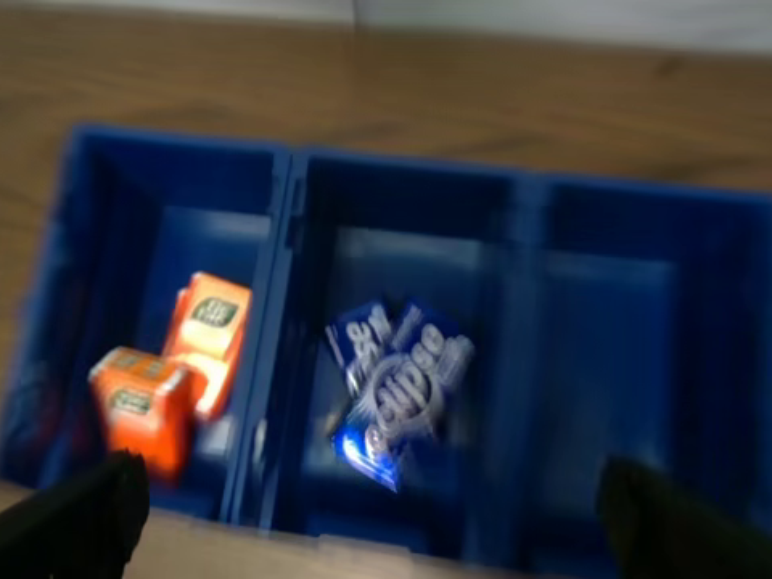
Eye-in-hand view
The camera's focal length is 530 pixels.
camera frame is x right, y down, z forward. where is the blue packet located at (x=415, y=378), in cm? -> [1.7, 3.8, 23.9]
